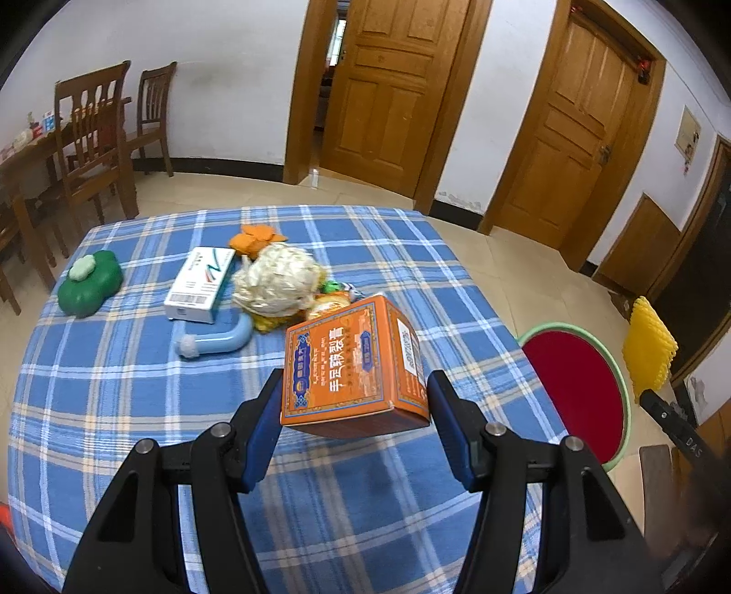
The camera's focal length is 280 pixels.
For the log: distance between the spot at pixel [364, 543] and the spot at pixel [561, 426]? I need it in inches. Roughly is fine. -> 8 inches
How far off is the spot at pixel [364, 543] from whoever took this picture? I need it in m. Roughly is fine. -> 0.13 meters
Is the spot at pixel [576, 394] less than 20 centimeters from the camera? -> no
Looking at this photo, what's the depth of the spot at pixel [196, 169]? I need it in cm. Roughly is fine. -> 169 centimeters
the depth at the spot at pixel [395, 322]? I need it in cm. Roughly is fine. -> 11 centimeters
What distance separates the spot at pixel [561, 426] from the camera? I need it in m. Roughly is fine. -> 0.21 meters
